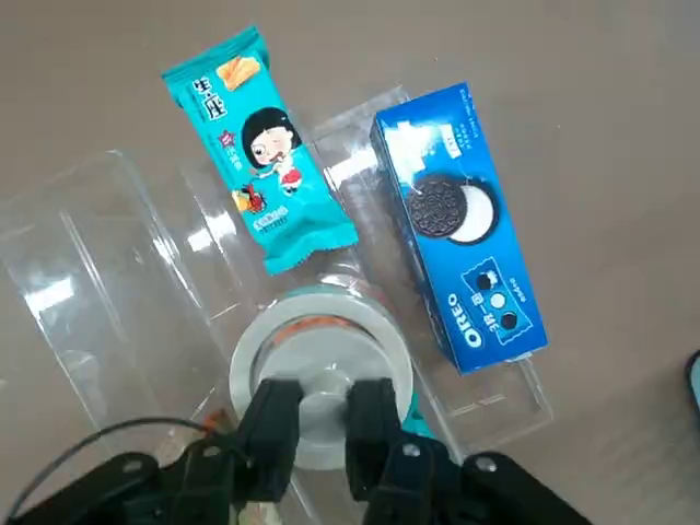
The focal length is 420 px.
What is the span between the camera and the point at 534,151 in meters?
0.343

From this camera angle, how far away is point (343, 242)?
0.787ft

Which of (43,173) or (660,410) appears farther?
(660,410)

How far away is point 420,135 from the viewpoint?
25.8 cm

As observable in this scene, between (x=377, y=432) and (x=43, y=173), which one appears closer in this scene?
(x=377, y=432)

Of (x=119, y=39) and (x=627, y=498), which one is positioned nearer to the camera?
(x=119, y=39)

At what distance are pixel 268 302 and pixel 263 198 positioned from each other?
0.145m

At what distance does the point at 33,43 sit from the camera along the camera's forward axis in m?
0.326

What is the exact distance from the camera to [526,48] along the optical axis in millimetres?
336

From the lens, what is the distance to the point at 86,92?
0.330 metres

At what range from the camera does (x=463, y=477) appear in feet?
0.320

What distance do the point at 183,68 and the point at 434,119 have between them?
14.4cm

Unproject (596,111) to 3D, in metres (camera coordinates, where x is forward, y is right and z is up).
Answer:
(0.341, 0.198, 0.127)

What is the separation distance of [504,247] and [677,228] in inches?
7.78

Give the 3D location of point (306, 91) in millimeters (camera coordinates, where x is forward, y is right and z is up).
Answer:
(334, -37, 139)

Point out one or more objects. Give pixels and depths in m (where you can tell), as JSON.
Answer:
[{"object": "metal lid", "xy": [318, 341], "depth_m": 0.153}, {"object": "glass cookie jar", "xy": [354, 289]}, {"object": "teal snack packet", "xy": [257, 154], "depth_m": 0.216}, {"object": "blue Oreo box", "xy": [459, 230], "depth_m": 0.262}]

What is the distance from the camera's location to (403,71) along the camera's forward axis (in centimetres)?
33.5

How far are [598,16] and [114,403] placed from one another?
0.506m
